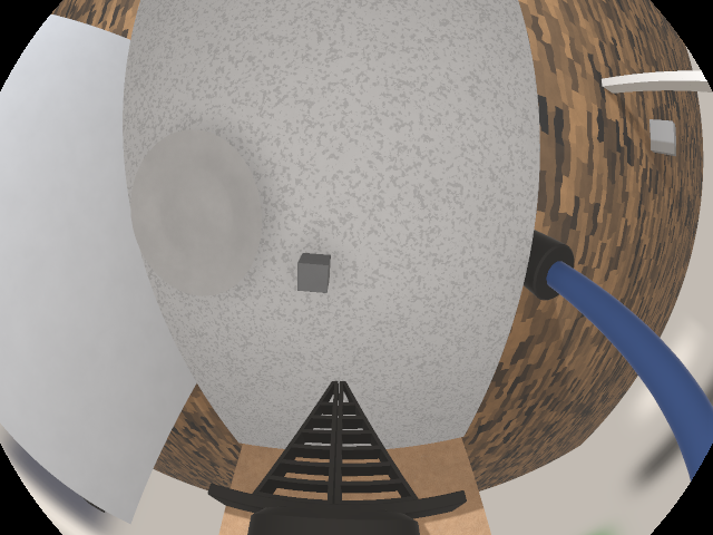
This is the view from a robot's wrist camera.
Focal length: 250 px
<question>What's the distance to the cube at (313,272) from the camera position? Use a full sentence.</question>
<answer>Along the camera's viewing axis, the cube at (313,272) is 25.1 cm out.</answer>
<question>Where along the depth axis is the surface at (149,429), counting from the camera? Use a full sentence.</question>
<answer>The surface at (149,429) sits 37.9 cm from the camera.</answer>
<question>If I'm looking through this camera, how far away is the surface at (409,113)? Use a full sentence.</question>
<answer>The depth of the surface at (409,113) is 21.9 cm.</answer>
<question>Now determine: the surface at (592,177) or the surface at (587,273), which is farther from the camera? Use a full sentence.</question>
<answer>Looking at the surface at (592,177) and the surface at (587,273), the one further back is the surface at (587,273).</answer>
